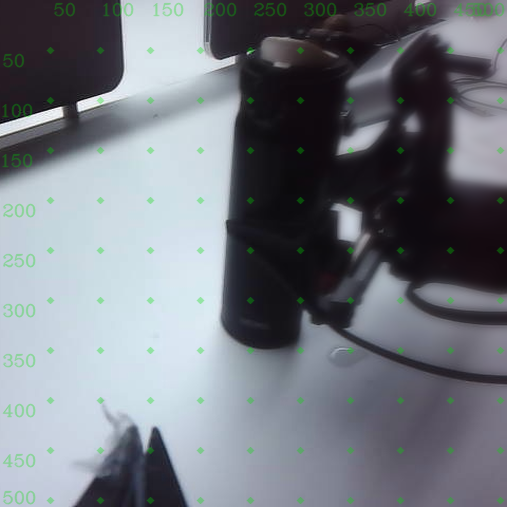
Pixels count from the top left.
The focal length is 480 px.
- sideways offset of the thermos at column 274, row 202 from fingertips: Right: 6.0 centimeters
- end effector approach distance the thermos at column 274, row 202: 20.8 centimeters
